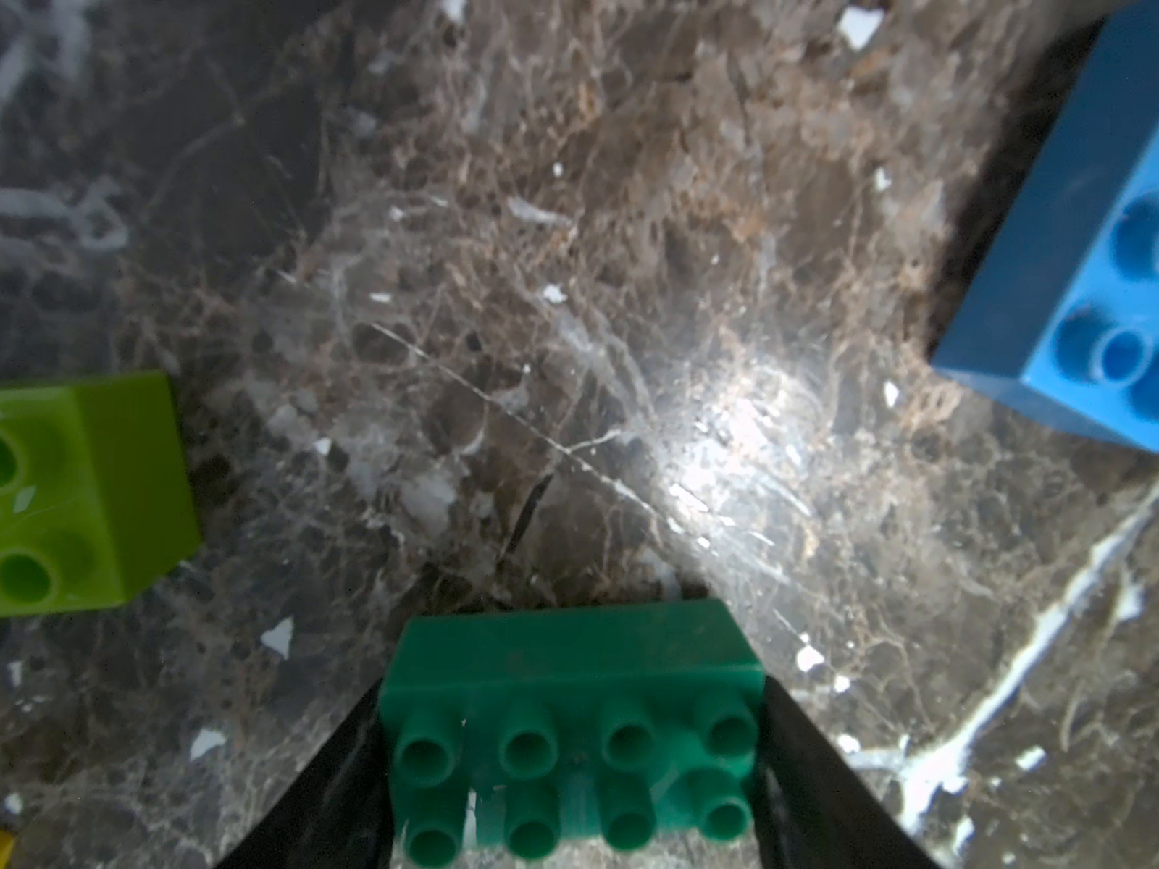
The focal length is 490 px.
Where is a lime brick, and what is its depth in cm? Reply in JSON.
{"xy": [38, 511], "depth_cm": 6.9}
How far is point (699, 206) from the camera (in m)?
0.088
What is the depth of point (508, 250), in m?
0.087
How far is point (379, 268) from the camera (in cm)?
8.5
